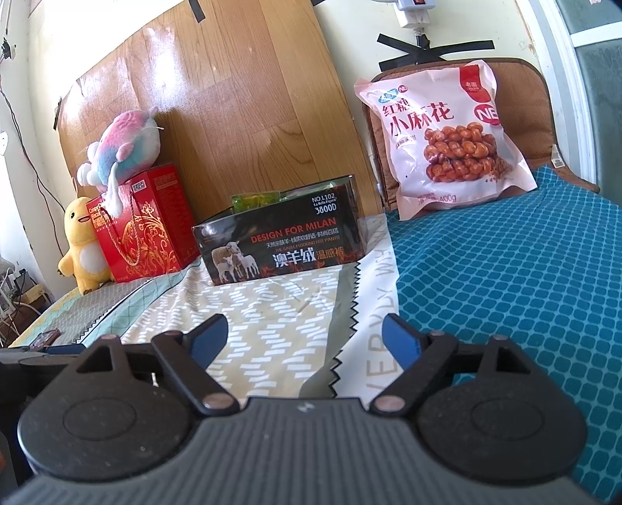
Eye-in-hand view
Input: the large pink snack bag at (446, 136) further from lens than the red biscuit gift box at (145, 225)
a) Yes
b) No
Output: b) No
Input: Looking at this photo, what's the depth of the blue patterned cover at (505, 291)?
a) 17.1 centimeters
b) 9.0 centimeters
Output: a) 17.1 centimeters
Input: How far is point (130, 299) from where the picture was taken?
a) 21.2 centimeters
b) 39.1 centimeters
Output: b) 39.1 centimeters
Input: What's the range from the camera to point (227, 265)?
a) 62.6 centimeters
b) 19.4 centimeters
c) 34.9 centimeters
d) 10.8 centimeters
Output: c) 34.9 centimeters
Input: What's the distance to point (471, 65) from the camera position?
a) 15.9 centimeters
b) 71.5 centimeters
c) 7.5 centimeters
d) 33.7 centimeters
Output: d) 33.7 centimeters
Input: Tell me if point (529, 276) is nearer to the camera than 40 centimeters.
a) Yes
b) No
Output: a) Yes
